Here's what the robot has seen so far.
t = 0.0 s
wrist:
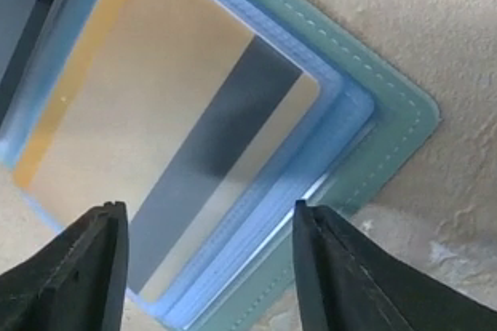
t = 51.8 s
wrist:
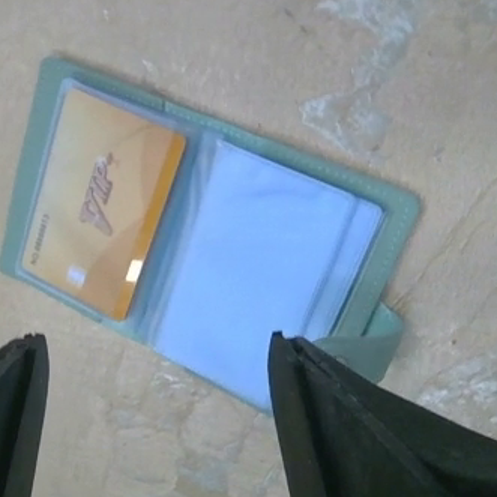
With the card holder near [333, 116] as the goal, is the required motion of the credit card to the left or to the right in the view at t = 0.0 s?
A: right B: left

A

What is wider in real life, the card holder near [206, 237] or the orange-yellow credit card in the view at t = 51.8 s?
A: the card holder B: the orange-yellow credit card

A

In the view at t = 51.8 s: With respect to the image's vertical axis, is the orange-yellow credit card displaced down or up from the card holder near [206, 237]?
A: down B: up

B

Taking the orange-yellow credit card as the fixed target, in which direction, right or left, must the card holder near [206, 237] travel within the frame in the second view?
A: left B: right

A

